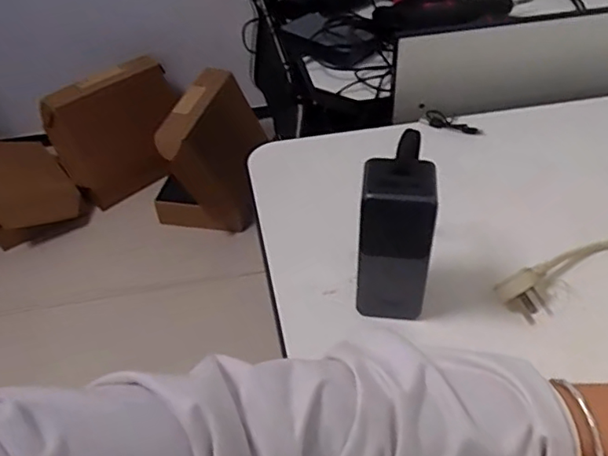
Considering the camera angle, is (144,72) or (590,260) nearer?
(590,260)

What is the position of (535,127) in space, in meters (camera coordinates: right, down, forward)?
(0.267, -0.116, 0.671)

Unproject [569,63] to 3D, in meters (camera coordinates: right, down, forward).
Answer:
(0.336, -0.208, 0.737)

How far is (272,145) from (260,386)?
422 millimetres

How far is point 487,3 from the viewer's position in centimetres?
84.8

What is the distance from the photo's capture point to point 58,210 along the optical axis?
1.623m

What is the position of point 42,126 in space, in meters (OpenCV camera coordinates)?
(-0.754, -0.291, 1.676)

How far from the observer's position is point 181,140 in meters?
1.430

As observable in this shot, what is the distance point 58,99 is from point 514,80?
1.214 m

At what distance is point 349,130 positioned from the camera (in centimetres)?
68.9

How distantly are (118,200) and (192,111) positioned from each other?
35.6cm

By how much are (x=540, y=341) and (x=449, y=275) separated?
0.093m

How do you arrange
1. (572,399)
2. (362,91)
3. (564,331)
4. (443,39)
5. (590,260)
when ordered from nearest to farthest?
(572,399) < (564,331) < (590,260) < (443,39) < (362,91)

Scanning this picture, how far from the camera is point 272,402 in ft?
0.947

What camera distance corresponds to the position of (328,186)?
2.383 ft

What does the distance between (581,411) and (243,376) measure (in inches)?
7.10

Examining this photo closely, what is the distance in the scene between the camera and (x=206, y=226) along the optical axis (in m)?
1.587

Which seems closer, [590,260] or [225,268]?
[590,260]

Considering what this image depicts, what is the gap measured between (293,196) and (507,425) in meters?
0.466

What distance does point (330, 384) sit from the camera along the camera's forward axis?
0.294 metres

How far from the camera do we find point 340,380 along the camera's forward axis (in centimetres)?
29.6

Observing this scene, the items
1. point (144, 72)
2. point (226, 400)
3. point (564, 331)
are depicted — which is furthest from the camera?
point (144, 72)

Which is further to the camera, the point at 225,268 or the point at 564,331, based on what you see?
the point at 225,268
